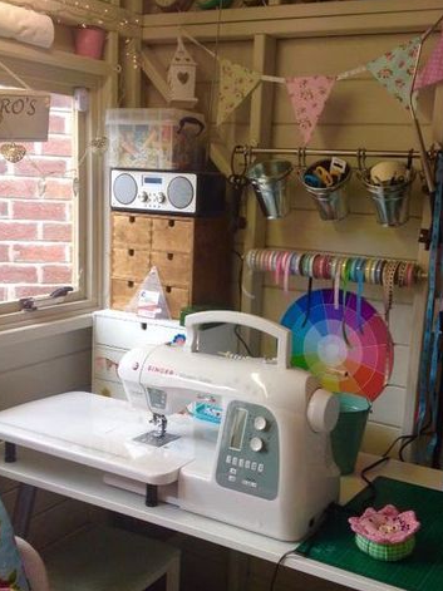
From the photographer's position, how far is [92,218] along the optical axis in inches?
99.6

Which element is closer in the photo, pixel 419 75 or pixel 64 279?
pixel 419 75

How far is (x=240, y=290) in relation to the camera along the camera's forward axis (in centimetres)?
242

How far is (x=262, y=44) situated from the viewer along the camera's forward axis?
7.35 ft

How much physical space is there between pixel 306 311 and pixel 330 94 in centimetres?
66

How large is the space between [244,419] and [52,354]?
39.3 inches

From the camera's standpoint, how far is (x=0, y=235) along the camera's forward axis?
2240 mm

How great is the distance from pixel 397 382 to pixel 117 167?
1109 millimetres

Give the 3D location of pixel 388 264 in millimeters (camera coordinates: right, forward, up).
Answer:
(464, 2042, 87)

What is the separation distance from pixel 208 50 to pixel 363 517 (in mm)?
1560

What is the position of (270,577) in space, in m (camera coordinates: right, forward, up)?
(0.17, 2.47, -0.96)

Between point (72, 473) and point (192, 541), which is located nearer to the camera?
point (72, 473)

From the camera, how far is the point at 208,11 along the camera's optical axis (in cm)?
236

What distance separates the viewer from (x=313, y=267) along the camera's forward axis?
7.08 feet

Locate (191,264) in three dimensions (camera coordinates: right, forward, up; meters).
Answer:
(-0.09, 2.26, 0.10)

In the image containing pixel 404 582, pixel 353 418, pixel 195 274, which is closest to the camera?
pixel 404 582

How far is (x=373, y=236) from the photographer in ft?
7.16

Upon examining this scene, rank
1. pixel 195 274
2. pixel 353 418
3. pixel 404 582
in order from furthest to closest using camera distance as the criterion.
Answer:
pixel 195 274 → pixel 353 418 → pixel 404 582

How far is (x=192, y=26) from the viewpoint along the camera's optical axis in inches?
94.0

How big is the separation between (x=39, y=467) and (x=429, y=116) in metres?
1.43

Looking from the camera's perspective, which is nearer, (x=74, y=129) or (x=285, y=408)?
(x=285, y=408)

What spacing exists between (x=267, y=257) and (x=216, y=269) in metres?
0.21

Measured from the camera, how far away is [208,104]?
2460mm
